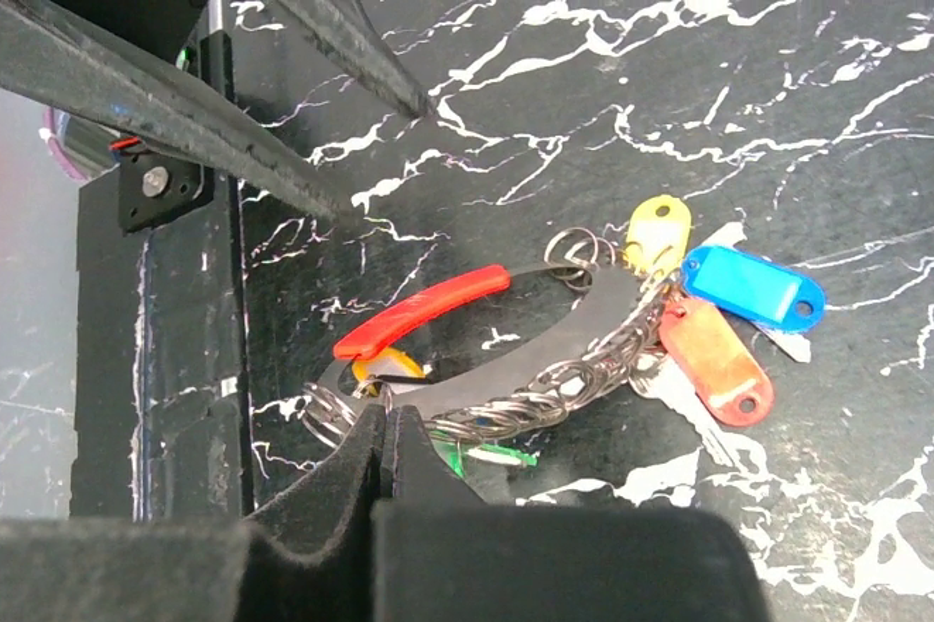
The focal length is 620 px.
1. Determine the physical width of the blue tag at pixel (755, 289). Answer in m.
0.019
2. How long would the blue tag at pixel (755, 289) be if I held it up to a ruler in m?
0.047
